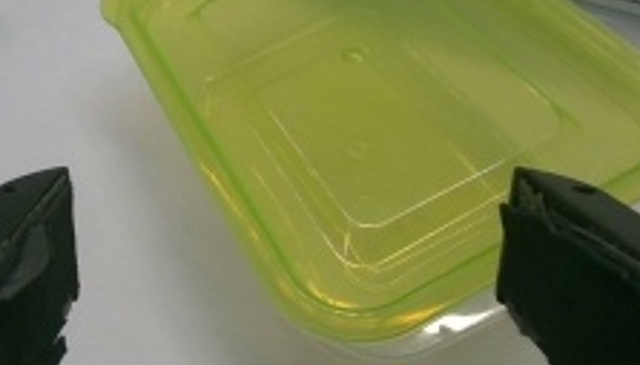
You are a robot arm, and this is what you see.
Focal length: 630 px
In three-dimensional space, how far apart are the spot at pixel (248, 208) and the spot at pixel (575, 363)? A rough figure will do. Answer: 8 cm
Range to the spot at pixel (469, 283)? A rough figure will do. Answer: 14 cm
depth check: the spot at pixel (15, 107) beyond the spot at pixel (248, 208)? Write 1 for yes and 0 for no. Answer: 1
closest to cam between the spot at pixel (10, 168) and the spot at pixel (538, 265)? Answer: the spot at pixel (538, 265)
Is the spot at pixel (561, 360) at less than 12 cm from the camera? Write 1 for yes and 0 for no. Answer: 1
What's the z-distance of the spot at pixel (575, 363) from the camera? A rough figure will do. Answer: 9 cm
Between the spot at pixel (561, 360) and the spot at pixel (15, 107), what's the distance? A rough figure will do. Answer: 23 cm
